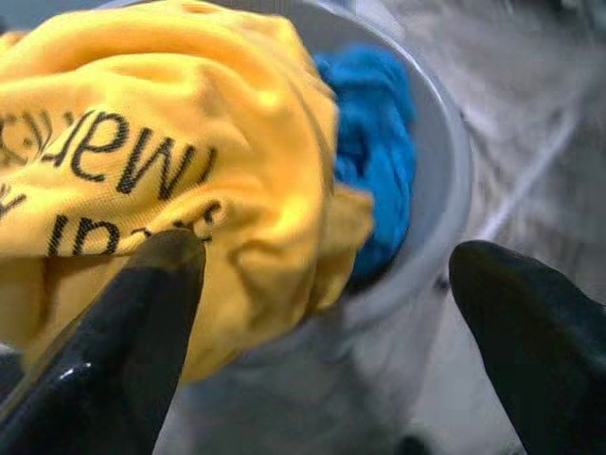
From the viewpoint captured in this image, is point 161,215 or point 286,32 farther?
point 286,32

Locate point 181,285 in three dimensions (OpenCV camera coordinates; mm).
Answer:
(-25, 12, 79)

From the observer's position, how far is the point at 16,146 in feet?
0.435

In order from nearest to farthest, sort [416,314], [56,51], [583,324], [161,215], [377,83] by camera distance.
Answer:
[583,324] → [161,215] → [56,51] → [377,83] → [416,314]

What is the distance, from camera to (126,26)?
0.157 metres

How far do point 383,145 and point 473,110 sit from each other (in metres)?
0.923

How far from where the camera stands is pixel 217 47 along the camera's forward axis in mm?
154

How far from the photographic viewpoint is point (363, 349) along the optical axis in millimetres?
782

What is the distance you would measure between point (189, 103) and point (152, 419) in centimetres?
9.3

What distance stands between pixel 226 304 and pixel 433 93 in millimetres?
239

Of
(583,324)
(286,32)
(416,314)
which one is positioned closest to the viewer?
(583,324)

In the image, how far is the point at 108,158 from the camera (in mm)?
112

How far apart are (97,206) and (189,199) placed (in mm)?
27

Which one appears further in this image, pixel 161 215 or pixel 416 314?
pixel 416 314

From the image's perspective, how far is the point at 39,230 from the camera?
0.105m

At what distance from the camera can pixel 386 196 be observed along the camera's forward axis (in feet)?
1.006

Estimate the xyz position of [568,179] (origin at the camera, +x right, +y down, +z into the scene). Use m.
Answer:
(0.708, -0.132, 1.030)

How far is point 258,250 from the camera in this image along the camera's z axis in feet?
0.469

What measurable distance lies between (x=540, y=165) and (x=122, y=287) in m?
1.195

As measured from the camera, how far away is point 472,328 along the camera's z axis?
0.092 metres

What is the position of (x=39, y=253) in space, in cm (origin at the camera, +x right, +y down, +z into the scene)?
(-7.9, 0.7, 11.4)

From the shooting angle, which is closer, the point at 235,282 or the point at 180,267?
the point at 180,267

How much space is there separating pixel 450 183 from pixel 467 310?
0.187 m
